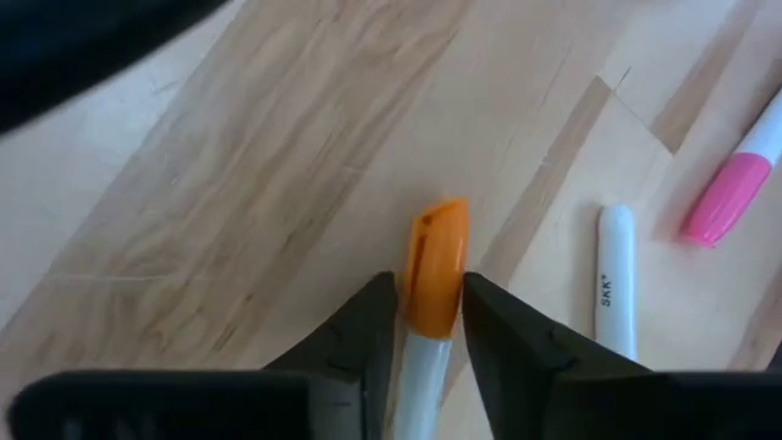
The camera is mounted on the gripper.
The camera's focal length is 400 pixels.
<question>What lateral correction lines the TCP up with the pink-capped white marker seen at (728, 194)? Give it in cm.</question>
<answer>Probably 10.2 centimetres right.</answer>
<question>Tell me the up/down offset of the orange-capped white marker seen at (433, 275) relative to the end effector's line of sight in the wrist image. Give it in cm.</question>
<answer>Should be 1.1 centimetres up.</answer>
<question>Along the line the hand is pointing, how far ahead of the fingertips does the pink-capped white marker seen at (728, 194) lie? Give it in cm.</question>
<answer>That'd be 3.0 centimetres.</answer>
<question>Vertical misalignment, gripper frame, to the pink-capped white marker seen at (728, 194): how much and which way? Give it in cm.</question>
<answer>Jog 2.0 centimetres up.</answer>
